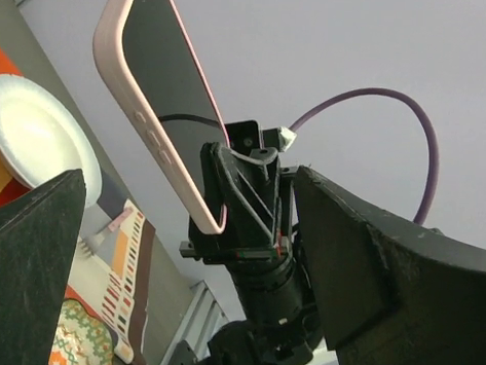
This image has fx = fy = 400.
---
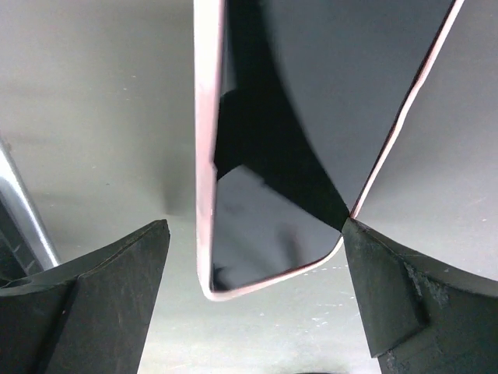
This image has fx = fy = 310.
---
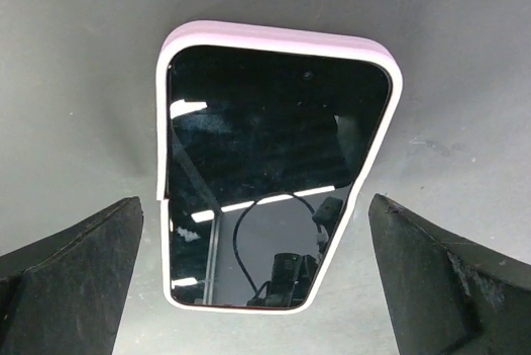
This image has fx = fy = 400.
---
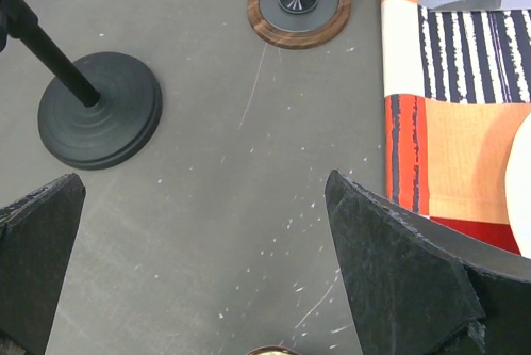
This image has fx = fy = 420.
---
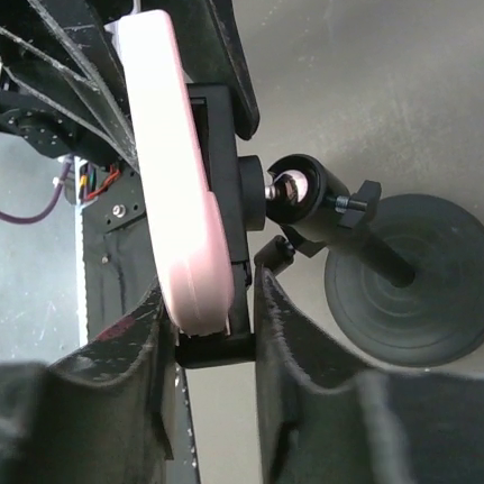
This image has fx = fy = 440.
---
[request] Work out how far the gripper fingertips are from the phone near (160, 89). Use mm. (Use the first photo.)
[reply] Approximately 47 millimetres
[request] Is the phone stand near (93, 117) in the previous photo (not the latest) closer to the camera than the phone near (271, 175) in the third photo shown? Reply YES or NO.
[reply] NO
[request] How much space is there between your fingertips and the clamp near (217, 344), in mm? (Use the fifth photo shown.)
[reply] Approximately 32 millimetres
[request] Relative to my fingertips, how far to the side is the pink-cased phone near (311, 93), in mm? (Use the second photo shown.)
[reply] 20 millimetres right
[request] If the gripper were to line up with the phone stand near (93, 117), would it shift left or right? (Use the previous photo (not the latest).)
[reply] Left
